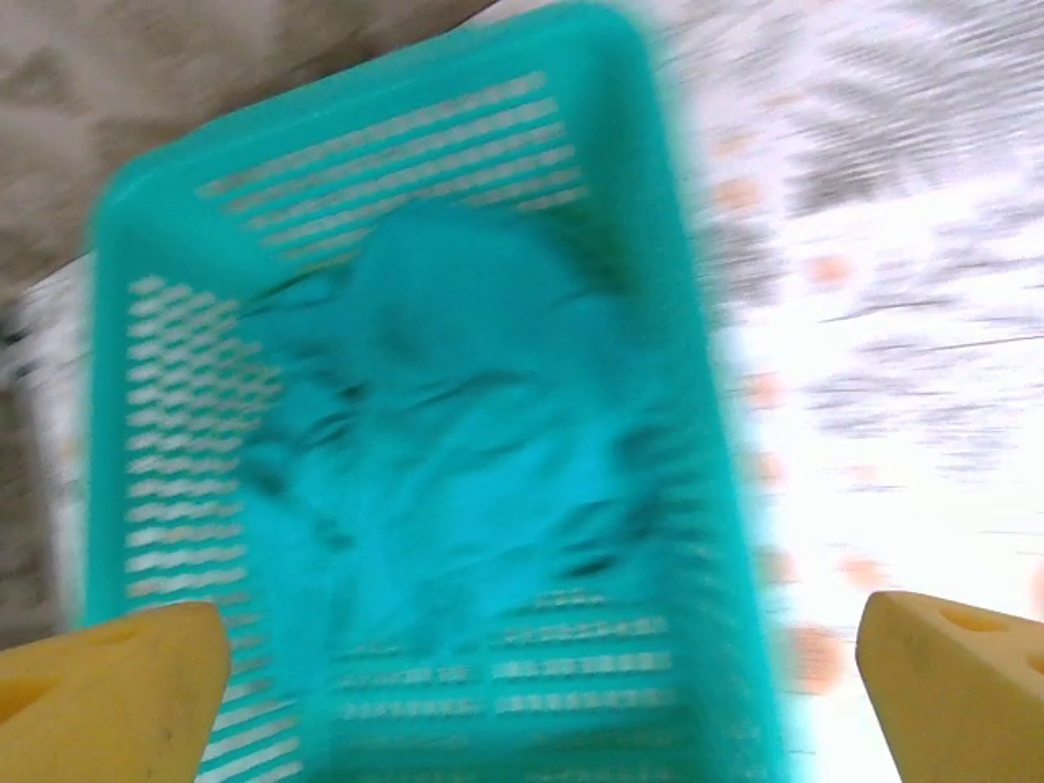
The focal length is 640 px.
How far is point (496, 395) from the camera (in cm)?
27.4
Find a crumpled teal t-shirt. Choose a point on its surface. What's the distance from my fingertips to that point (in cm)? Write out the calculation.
Where the fingertips would meet: at (539, 625), depth ≈ 9.4 cm
Crumpled teal t-shirt: at (457, 473), depth ≈ 27.2 cm
Ahead = object depth − fingertip depth = 27.2 − 9.4 = 17.8 cm
Right of the fingertips ≈ -3.2 cm
Down from the fingertips ≈ 0.0 cm
Distance = √(ahead² + right² + down²) = √(17.8² + (-3.2)² + 0.0²) = 18.1 cm
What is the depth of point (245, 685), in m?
0.298
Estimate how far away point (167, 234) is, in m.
0.304
